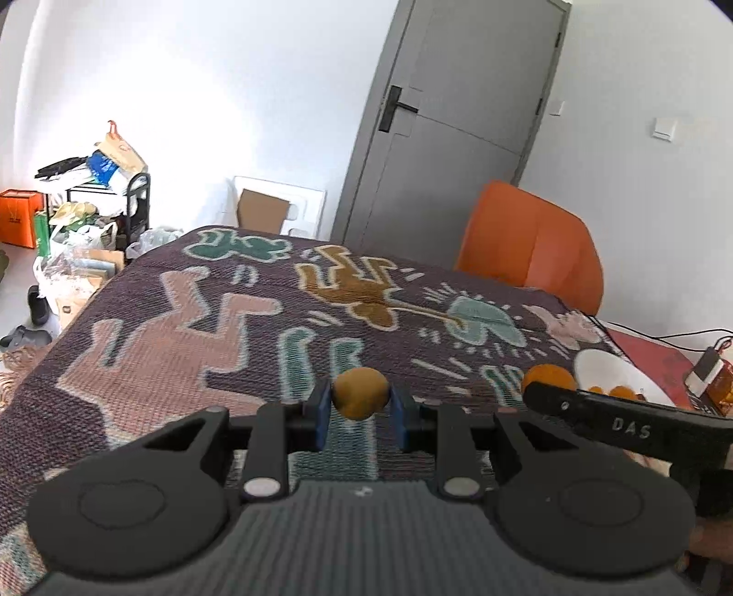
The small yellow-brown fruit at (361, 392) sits thirteen centimetres from the camera.
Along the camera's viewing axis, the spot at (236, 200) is one hundred fifty centimetres out.
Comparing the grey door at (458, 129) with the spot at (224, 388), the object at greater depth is the grey door at (458, 129).
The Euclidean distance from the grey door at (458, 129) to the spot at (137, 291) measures one hundred sixty-two centimetres.
